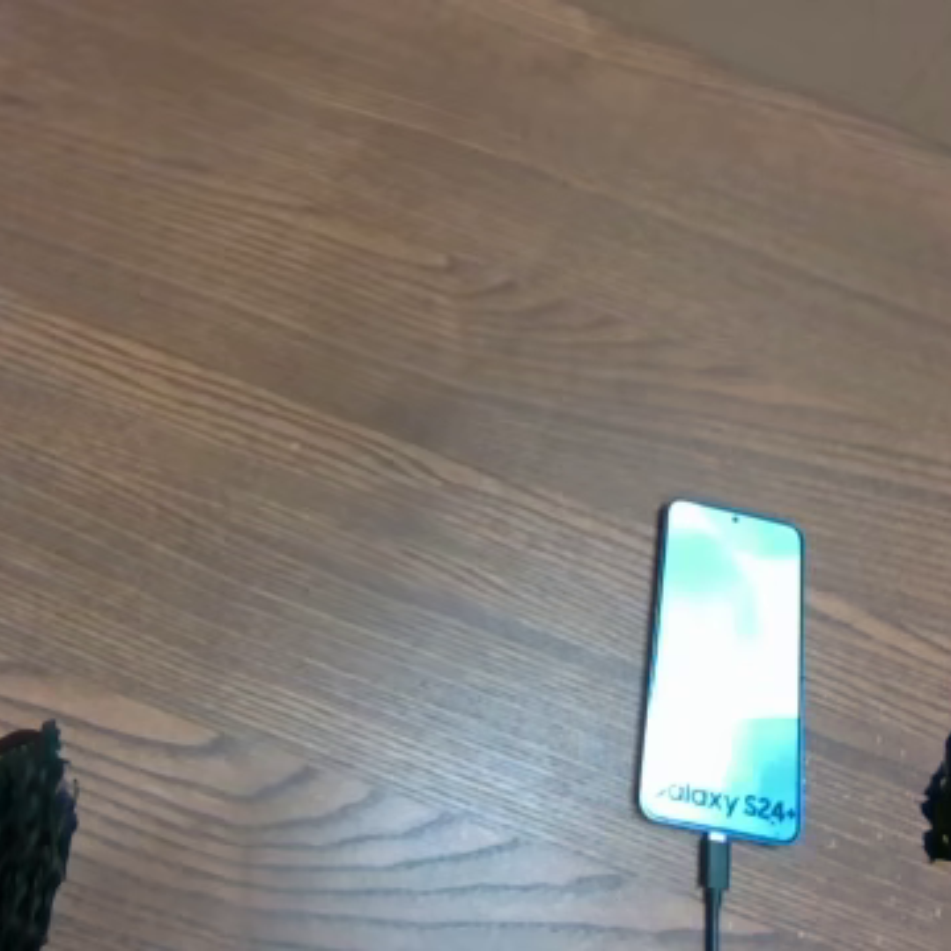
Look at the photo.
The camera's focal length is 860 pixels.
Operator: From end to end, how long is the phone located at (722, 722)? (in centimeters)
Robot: 15.6
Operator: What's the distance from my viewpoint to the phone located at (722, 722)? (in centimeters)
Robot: 40.2
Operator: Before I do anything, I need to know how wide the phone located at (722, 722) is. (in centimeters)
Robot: 7.6
